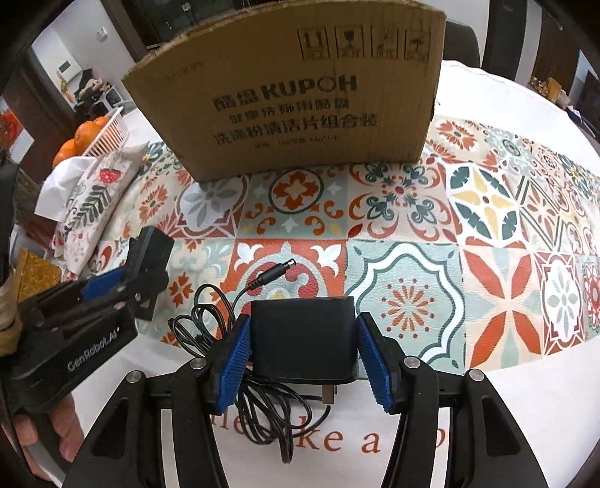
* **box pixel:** 293,101
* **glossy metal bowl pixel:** glossy metal bowl not found
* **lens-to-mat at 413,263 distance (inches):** 6.1
